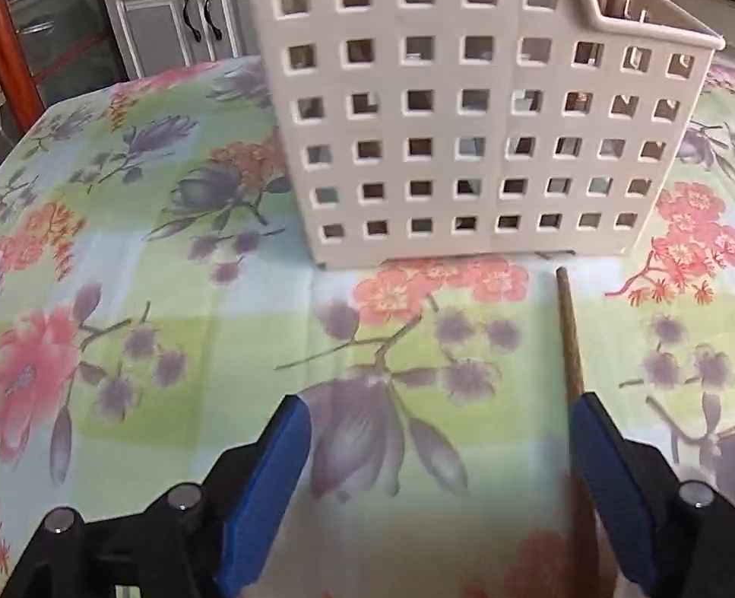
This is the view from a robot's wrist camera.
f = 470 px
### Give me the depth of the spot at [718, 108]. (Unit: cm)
26.7

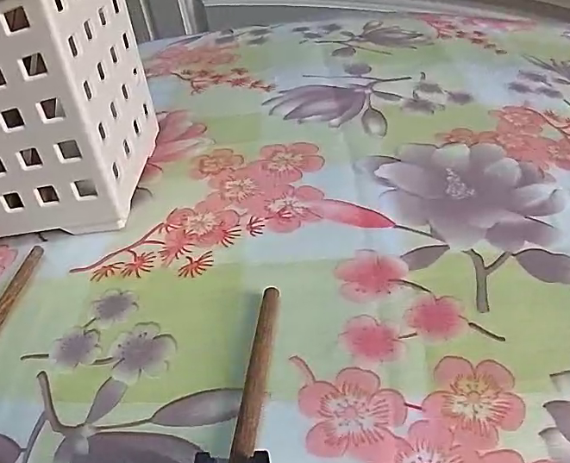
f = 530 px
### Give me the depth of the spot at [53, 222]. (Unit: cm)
20.3

